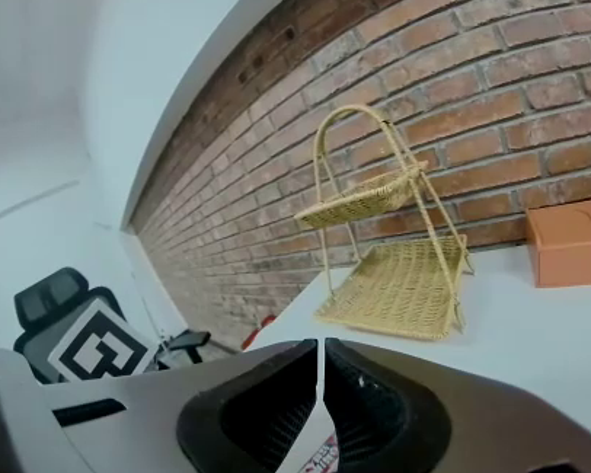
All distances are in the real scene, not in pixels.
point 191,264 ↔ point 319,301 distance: 1.143 m
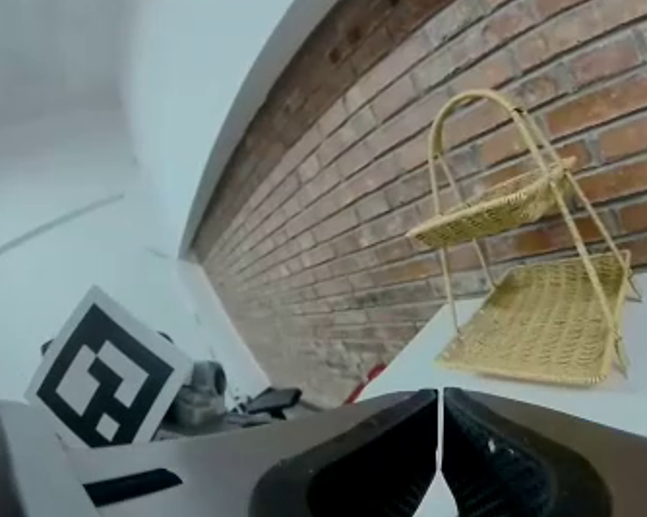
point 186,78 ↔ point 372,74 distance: 0.758 m
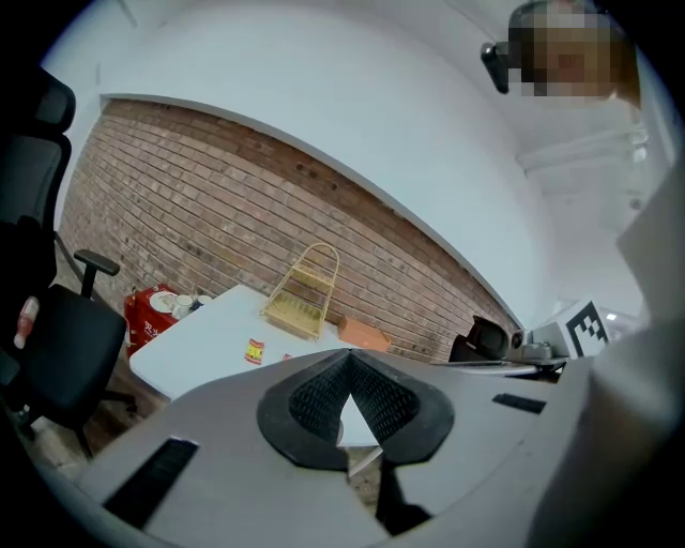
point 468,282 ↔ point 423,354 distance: 0.643 m
